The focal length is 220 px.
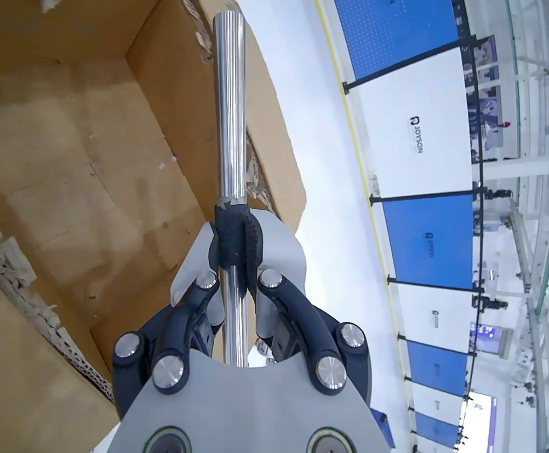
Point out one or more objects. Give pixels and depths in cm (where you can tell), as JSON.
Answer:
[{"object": "shiny metal rod", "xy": [229, 123]}, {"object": "open cardboard box", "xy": [73, 136], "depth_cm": 23.8}]

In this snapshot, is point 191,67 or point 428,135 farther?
point 428,135

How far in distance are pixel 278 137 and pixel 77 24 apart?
23.1cm

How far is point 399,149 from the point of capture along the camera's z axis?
2.61m

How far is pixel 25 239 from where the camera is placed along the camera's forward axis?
0.684 ft

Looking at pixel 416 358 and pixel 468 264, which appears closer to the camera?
pixel 468 264

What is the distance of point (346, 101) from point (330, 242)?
160.7cm

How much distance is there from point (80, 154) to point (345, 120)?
8.470 feet

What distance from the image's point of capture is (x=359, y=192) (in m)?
2.65

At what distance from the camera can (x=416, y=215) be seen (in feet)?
9.66

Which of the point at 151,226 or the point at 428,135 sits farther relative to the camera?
the point at 428,135

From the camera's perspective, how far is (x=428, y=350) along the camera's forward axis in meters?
4.10

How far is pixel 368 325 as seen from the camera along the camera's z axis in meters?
2.86

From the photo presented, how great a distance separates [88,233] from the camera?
25.2 centimetres

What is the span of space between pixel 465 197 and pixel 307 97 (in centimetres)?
217.2

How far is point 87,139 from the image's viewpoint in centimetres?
24.8

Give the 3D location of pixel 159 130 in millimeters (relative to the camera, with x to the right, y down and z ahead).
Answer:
(-176, -141, 316)

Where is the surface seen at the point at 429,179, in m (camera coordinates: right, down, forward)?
(1.813, -0.542, 2.642)
